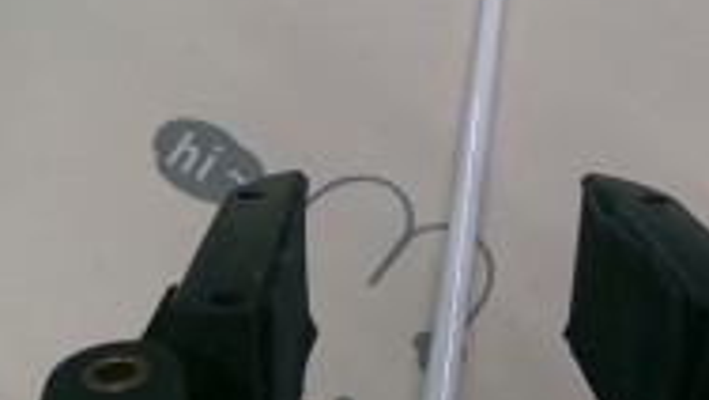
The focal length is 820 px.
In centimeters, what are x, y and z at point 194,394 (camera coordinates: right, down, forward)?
(-1.5, 1.8, 7.5)

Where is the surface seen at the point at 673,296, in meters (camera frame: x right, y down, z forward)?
(0.030, 0.009, 0.077)

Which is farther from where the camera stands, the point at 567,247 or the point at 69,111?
the point at 69,111

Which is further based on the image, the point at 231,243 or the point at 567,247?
the point at 567,247

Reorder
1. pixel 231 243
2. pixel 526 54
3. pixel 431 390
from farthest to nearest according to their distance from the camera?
pixel 526 54 → pixel 431 390 → pixel 231 243

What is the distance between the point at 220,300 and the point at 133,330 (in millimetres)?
115

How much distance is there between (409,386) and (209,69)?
97 mm

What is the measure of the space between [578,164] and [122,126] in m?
0.113

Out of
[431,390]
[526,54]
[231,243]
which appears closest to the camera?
[231,243]

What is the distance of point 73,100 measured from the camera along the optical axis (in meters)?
0.213

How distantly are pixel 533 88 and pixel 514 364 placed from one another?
2.77 inches

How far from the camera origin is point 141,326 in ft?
0.609

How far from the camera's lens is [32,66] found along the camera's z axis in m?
0.218

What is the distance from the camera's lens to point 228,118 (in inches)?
8.15

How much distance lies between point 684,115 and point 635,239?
12.6 centimetres

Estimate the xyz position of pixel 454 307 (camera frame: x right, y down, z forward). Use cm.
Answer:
(2.2, 2.4, 18.0)

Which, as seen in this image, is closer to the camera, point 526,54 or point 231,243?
point 231,243

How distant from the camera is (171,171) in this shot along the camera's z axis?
0.662ft

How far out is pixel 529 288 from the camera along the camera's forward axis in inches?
7.19

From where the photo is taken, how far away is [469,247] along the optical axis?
0.187 metres

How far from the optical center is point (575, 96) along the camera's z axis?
20.3 centimetres

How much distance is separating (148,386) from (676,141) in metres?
0.162

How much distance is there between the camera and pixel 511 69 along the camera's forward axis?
0.682 ft
